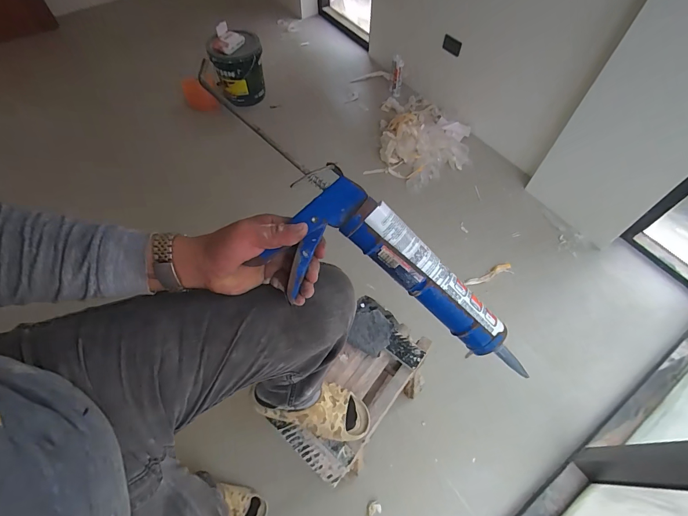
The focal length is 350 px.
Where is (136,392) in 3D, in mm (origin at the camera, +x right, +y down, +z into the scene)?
(-233, 152, 391)

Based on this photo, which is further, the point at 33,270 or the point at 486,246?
the point at 486,246

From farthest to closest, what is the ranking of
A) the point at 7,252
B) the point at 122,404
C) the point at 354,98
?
the point at 354,98
the point at 122,404
the point at 7,252

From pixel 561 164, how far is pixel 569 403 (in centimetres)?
113.5

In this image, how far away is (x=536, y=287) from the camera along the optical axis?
1541 millimetres

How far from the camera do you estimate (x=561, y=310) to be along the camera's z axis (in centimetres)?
148.4

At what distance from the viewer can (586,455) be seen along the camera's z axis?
44.97 inches

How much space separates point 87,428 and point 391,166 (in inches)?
72.52

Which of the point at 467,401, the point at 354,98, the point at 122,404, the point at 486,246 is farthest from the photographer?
the point at 354,98

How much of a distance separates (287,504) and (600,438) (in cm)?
111.2

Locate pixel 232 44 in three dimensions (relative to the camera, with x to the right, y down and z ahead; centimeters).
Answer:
(-62.4, -119.7, 195.4)

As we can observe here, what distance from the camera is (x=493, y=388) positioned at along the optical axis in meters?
1.34

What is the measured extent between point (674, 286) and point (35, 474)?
2.14m

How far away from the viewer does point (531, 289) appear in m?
1.54

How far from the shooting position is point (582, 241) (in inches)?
67.68

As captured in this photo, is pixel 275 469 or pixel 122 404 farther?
pixel 275 469

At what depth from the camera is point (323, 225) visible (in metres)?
0.38

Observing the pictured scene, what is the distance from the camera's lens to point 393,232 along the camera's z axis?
1.257ft

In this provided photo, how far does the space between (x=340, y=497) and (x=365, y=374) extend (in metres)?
0.55

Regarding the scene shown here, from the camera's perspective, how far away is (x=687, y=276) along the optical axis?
1.59m

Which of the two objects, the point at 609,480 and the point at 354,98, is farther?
the point at 354,98

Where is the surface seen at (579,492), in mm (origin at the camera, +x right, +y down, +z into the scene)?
(757, 755, 1120)

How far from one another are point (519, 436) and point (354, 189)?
4.206 feet
